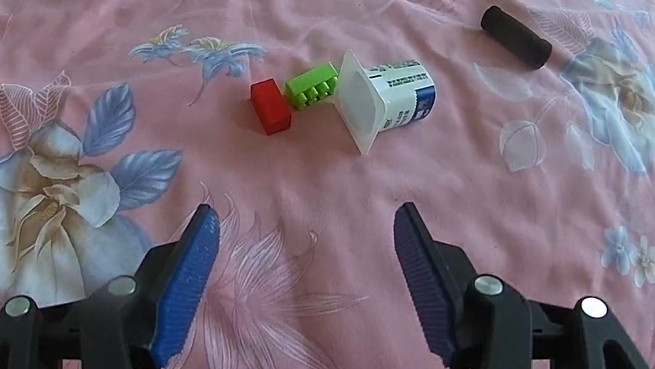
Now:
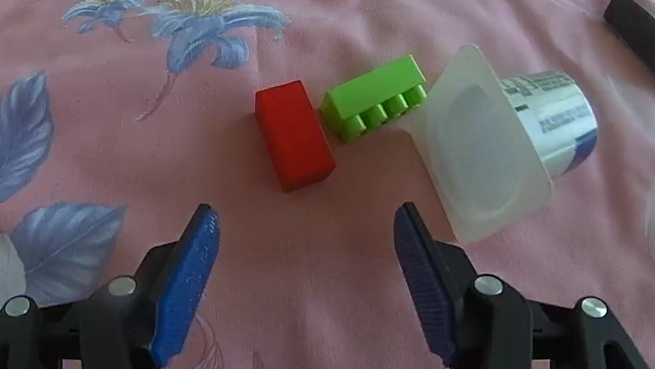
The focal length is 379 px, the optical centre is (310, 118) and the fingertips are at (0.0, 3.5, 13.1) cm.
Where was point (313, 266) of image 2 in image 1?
[284, 170]
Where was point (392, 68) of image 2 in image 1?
[319, 68]
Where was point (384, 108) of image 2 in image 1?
[316, 89]
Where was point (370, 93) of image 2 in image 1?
[308, 81]
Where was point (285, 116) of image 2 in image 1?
[265, 96]
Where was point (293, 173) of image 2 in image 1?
[271, 124]
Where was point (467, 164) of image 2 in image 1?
[358, 110]
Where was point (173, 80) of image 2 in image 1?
[206, 83]
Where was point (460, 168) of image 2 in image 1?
[357, 116]
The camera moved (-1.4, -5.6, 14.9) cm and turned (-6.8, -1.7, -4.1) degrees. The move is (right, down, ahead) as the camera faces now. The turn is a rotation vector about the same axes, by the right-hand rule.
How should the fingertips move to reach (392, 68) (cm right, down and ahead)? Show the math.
Match in image 1: (319, 68)
Lens distortion: small
With the camera's turn undone = (319, 68) rotated by (6.8, 1.7, 4.1) degrees = (336, 22)
Disparity in x = 336 - 392 = -56 px
Pixels from centre = 336 - 310 = 26 px
Depth = (focal length * move right - pixels from centre * move ahead) / disparity = (379 * (-1.4) - 26 * 14.9) / (-56) = (-530.6 - 387.4) / (-56) = -918 / (-56) = 16.4 cm
Right of the camera = (x - centre x) * depth / focal length = (392 - 310) * 16.4 / 379 = 3.5 cm
Down from the camera = (y - centre y) * depth / focal length = (68 - 118) * 16.4 / 379 = -2.2 cm
From the fingertips = (right, down, depth) - fingertips = (3.5, -2.2, 16.4) - (0.0, 3.5, 13.1) = (3.5, -5.7, 3.3) cm
Between the fingers? no
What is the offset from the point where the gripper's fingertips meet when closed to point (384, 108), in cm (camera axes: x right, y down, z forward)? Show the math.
Match in image 1: (316, 89)
Lens distortion: small
With the camera's turn undone = (316, 89) rotated by (6.8, 1.7, 4.1) degrees = (331, 44)
Disparity in y = 44 - 108 = -64 px
Pixels from centre = 44 - 118 = -74 px
Depth = (focal length * move down - pixels from centre * move ahead) / disparity = (379 * (-5.6) - (-74) * 14.9) / (-64) = (-2122.4 - (-1102.6)) / (-64) = -1019.8 / (-64) = 15.9 cm
Right of the camera = (x - centre x) * depth / focal length = (384 - 310) * 15.9 / 379 = 3.1 cm
Down from the camera = (y - centre y) * depth / focal length = (108 - 118) * 15.9 / 379 = -0.4 cm
From the fingertips = (right, down, depth) - fingertips = (3.1, -0.4, 15.9) - (0.0, 3.5, 13.1) = (3.1, -3.9, 2.8) cm
Between the fingers? no
